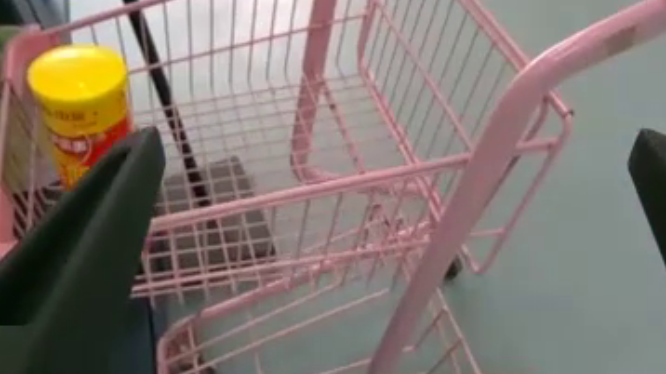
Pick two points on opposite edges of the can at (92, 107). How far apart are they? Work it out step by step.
Actual size ≈ 6.3 cm
Opposite edges: (43, 124), (127, 96)
Apparent size = √((127 - 43)² + (124 - 96)²) = 89 px
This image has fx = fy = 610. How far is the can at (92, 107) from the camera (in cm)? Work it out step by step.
Distance from the camera = focal length × actual size / apparent size = 610 × 6.3 / 89 = 43.2 cm
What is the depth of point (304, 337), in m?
1.163
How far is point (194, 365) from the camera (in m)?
1.076
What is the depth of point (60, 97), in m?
0.433
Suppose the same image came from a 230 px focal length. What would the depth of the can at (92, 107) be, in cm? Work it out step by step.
Distance from the camera = focal length × actual size / apparent size = 230 × 6.3 / 89 = 16.3 cm
